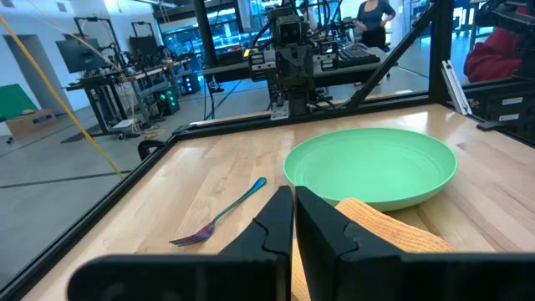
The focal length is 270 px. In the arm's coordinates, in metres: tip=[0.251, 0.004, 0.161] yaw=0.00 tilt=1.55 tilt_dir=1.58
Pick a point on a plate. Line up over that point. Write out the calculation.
Plate: pixel (373, 165)
Spot straight below the gripper: below the image
Gap right in the image ≈ 0.135 m
Gap up in the image ≈ 0.318 m
Image right, in the arm's axes = (cos(yaw), sin(yaw)) = (cos(0.00), sin(0.00)) = (1.000, 0.000)
Image up, in the arm's axes = (-sin(yaw), cos(yaw)) = (0.000, 1.000)
Move = gap right · image right + gap up · image up = 0.135 · (1.000, 0.000) + 0.318 · (0.000, 1.000) = (0.135, 0.318) m
New position = tip + move = (0.251, 0.004) + (0.135, 0.318) = (0.386, 0.322) m
Length of the move = √(0.135² + 0.318²) = 0.345 m
Lined up already (within 0.02 m)? 0.345 ≥ 0.02, so no
